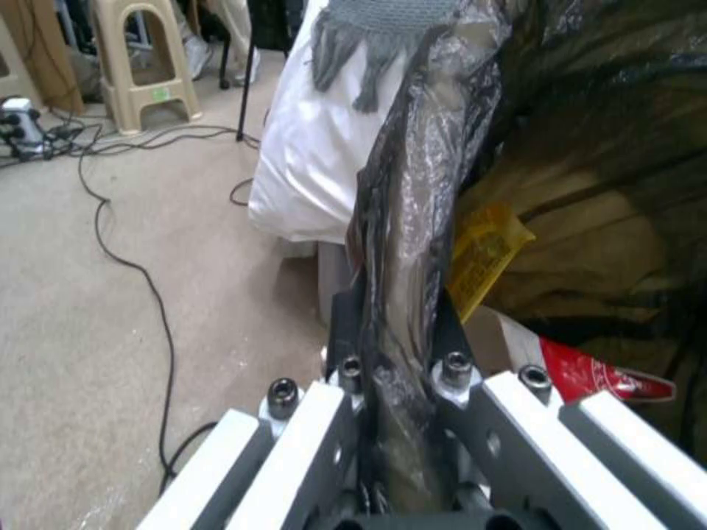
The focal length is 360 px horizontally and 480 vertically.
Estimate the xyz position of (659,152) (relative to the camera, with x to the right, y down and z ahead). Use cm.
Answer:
(14.5, -4.1, 16.9)

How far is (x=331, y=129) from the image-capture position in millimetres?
583

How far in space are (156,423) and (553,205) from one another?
679 mm

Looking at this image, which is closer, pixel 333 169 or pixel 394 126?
pixel 394 126

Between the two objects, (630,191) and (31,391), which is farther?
(31,391)

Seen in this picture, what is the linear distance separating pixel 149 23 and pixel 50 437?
1.408 m

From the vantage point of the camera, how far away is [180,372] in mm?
715

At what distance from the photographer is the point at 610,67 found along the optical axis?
149mm

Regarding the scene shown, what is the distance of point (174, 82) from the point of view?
5.124 feet

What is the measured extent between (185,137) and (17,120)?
55.4 cm

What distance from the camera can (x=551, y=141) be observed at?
0.574ft

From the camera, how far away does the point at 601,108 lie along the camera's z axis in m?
0.161

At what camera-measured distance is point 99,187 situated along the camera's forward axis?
1.204 meters

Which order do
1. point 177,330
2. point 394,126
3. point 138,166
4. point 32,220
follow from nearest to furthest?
point 394,126, point 177,330, point 32,220, point 138,166

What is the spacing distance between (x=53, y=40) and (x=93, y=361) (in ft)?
4.784

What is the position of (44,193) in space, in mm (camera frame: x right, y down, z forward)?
(-1003, -179, 1159)

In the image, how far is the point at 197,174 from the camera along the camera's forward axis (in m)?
1.292
